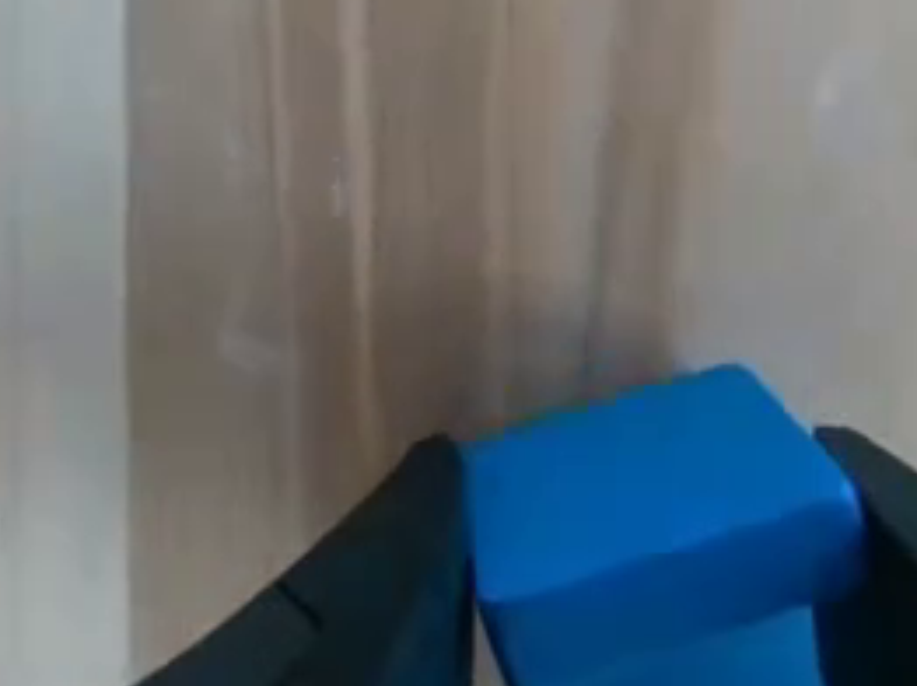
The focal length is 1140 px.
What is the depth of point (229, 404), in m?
0.11
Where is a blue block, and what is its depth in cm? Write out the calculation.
Position in the image: (663, 502)
Edge pixels: (477, 575), (829, 460)
Size in pixels = √((829 - 477)² + (575 - 460)²) = 370 px
Real size ≈ 2.9 cm
Depth = focal length × real size / size in pixels = 1140 × 2.9 / 370 = 8.9 cm
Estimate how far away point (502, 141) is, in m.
0.11
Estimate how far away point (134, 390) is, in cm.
11.1
